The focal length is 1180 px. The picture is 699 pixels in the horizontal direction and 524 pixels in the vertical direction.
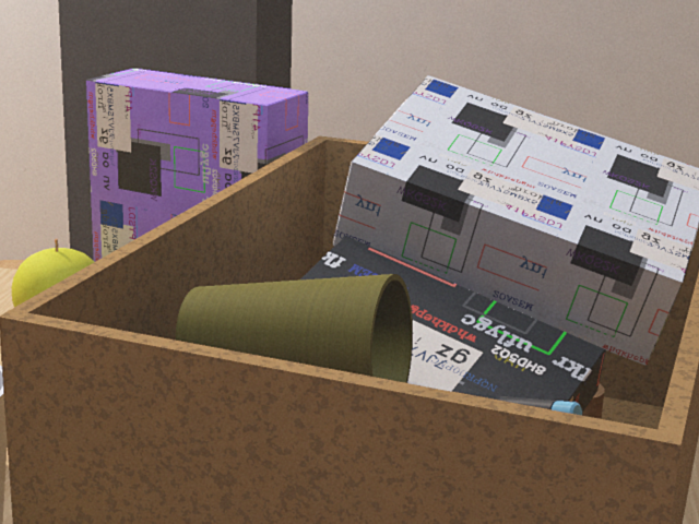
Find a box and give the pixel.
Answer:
(530, 213)

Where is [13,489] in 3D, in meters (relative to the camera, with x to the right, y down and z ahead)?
(-0.161, 0.109, 0.561)

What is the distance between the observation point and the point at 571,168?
725mm

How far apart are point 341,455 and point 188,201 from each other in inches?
17.81

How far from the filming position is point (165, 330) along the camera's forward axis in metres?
0.672

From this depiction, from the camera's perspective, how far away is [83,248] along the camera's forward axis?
246.6 cm

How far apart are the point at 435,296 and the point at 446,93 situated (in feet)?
0.571

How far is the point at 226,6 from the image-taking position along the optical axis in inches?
88.93

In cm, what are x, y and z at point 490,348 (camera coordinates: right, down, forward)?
(7.6, 4.7, 63.5)

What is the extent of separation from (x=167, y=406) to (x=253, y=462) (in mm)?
45

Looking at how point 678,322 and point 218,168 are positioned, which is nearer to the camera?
point 678,322

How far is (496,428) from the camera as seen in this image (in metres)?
0.463

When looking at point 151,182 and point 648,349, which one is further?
point 151,182

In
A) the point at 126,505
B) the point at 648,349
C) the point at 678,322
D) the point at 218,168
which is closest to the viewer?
the point at 126,505

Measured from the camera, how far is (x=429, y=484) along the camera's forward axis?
0.481m

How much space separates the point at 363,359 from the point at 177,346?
0.095 m

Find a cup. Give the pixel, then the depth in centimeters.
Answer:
(308, 322), 57.1 centimeters

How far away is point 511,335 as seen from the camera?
25.29 inches

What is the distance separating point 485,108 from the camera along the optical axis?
772mm
